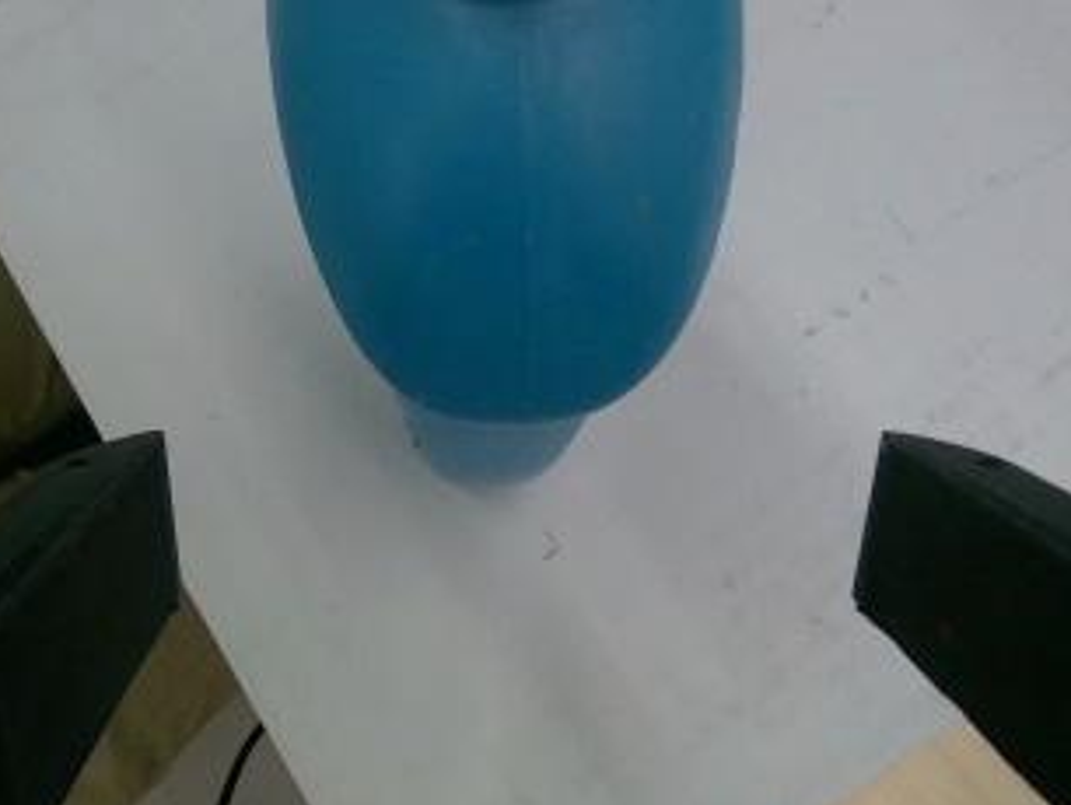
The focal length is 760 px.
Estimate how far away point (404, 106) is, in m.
0.072
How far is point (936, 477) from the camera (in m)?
0.083
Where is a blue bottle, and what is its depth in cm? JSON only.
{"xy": [509, 211], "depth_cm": 7.5}
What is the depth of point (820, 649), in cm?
22.3
